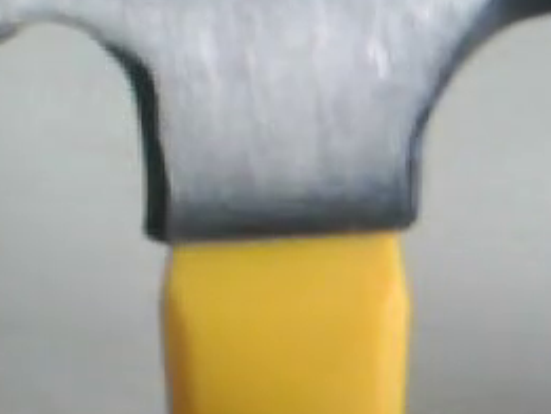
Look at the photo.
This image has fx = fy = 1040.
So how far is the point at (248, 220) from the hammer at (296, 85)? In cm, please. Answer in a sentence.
The point at (248, 220) and the hammer at (296, 85) are 1.3 centimetres apart.
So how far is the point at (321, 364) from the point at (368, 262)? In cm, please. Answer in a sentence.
The point at (321, 364) and the point at (368, 262) are 1.0 centimetres apart.
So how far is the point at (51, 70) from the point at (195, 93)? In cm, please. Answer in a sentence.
The point at (51, 70) and the point at (195, 93) are 8.7 centimetres apart.
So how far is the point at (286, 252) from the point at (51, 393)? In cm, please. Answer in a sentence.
The point at (286, 252) and the point at (51, 393) are 9.2 centimetres apart.
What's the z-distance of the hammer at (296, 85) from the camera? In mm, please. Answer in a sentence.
The distance from the camera to the hammer at (296, 85) is 86 millimetres.
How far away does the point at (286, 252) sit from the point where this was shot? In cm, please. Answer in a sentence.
The estimated depth of the point at (286, 252) from the camera is 9.2 centimetres.
